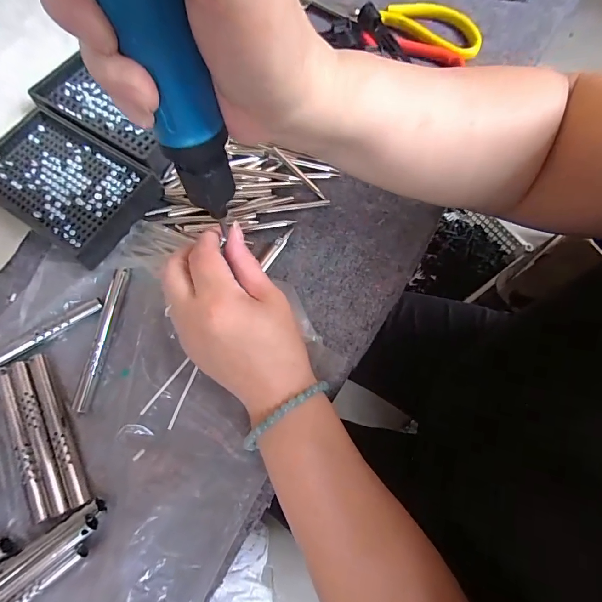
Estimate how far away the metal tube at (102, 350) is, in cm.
26.6
